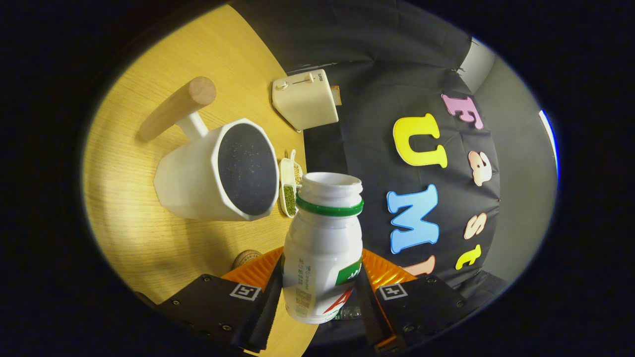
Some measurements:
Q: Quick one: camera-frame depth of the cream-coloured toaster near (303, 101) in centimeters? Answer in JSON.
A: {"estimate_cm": 33.6}
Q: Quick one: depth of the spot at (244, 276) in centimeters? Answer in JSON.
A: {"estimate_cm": 8.2}
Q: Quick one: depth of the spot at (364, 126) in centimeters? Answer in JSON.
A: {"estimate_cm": 66.5}
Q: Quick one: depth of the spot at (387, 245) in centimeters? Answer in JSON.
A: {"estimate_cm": 67.5}
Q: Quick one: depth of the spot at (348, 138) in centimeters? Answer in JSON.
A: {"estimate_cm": 68.1}
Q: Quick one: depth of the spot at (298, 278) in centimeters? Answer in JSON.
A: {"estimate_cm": 8.7}
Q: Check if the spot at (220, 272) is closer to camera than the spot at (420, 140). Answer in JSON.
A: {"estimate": true}
